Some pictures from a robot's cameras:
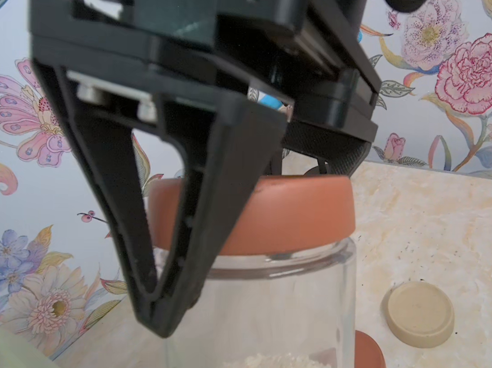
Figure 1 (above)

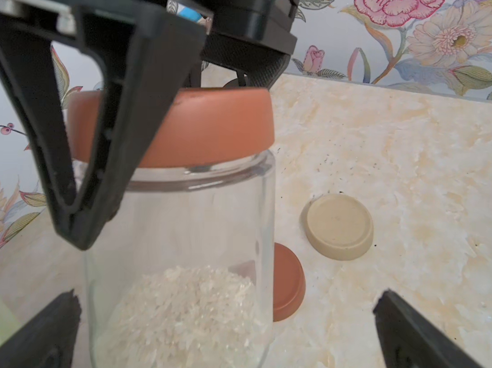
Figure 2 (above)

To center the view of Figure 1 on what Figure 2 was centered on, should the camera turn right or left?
Right

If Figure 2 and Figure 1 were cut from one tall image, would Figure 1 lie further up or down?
Up

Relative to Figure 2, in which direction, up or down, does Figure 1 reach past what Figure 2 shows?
Up

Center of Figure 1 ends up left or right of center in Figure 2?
Left

